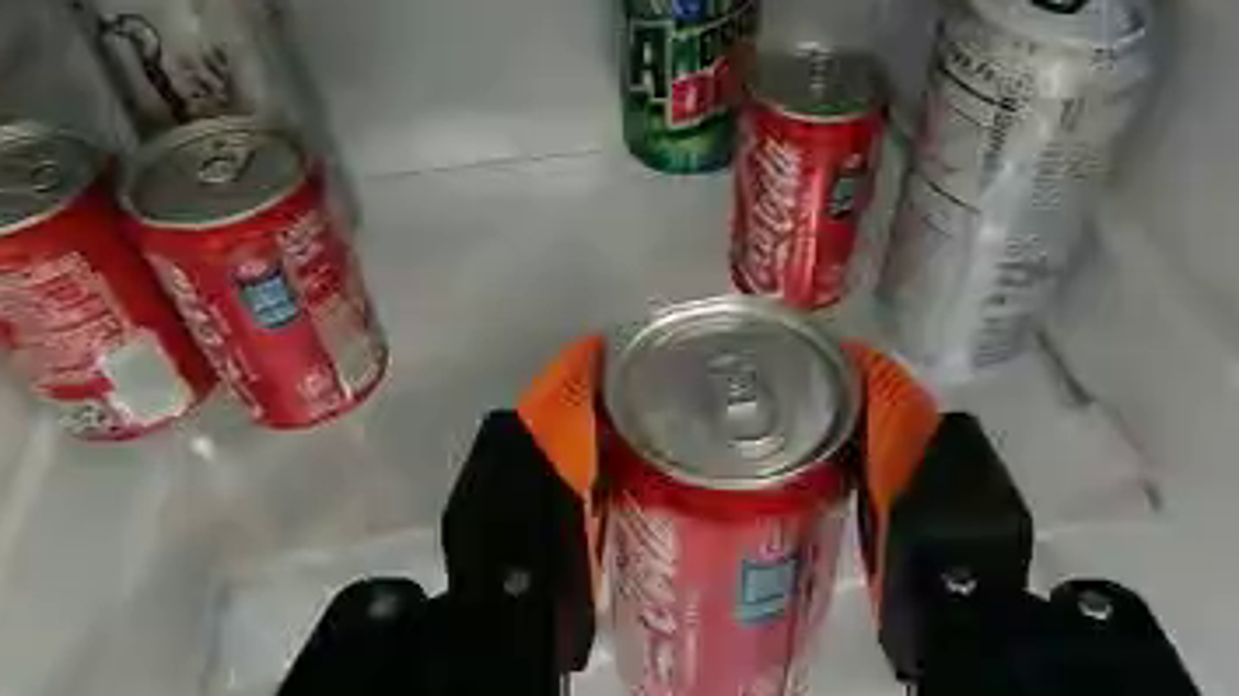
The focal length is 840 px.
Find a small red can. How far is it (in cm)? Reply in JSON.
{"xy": [806, 187], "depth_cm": 31.4}
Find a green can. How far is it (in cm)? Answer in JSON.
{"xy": [691, 40], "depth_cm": 36.7}
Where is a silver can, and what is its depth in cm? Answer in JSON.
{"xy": [180, 8], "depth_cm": 26.9}
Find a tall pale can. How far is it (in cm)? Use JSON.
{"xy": [1013, 169], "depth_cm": 25.8}
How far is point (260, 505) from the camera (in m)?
0.30
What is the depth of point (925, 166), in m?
0.28
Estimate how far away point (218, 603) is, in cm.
27.0
